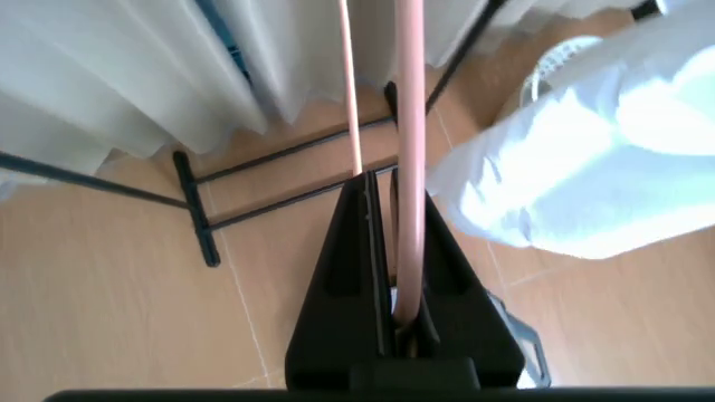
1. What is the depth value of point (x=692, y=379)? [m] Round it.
1.20 m
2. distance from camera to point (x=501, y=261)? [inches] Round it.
48 in
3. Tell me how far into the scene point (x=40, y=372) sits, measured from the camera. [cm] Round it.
113 cm
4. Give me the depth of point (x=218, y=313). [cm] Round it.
117 cm
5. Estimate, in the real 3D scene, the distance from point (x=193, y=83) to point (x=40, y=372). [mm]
1025 mm
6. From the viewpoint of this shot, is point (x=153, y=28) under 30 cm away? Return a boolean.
false
